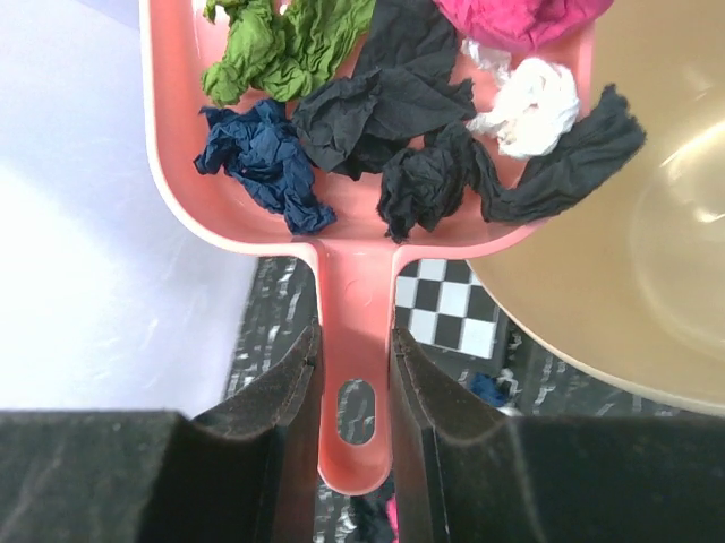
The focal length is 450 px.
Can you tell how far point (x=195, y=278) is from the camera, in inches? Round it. 32 inches.
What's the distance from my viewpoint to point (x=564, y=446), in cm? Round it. 3 centimeters.
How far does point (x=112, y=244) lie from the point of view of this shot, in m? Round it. 0.71 meters.
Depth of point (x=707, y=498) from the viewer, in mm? 31 millimeters.
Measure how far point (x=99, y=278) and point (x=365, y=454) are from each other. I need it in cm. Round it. 71 centimeters.
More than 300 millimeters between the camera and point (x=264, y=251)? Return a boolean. False
